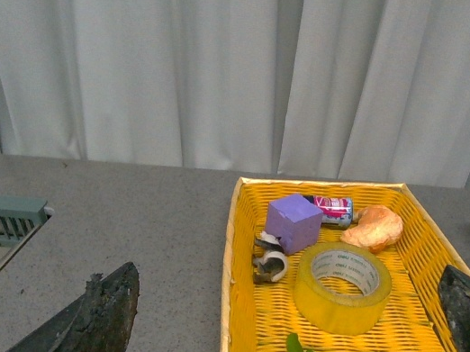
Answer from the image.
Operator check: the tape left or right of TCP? To bring the tool in line with the tape, nudge it right.
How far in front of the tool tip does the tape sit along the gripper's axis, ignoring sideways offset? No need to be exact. Measured along the approach axis, the fingertips are short of the tape by 0.21 m.
